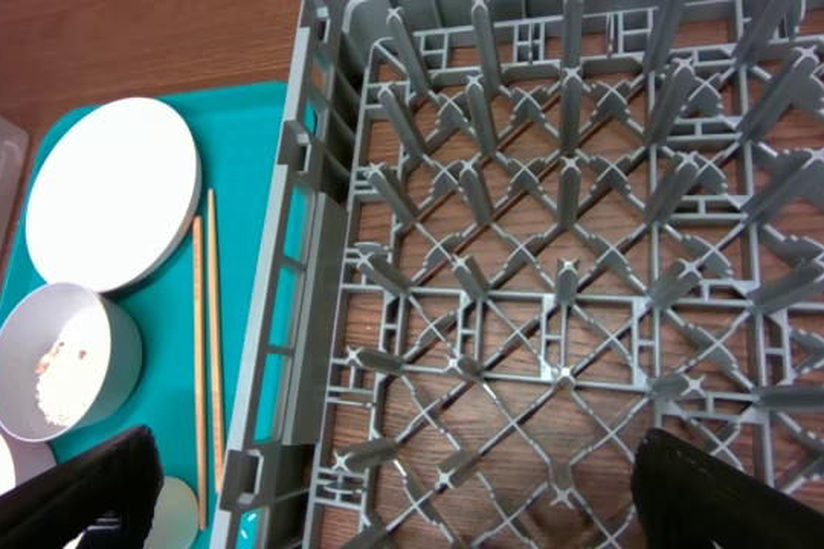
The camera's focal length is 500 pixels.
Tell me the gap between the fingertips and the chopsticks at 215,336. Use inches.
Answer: 12.3 inches.
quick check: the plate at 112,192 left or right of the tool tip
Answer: Left.
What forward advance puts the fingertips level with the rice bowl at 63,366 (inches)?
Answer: 10.2 inches.
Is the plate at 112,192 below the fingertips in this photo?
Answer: No.
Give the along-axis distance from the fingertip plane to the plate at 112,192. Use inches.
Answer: 14.2 inches.
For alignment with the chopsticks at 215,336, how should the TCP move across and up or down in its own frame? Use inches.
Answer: 5.4 inches left, then 5.1 inches down.
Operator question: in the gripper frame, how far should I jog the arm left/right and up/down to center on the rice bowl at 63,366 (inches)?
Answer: 10.7 inches left, then 6.5 inches down.
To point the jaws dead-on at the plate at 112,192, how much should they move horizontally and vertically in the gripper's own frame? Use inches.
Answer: 10.1 inches left, then 1.9 inches down.
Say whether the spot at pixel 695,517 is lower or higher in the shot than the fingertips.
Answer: Lower.
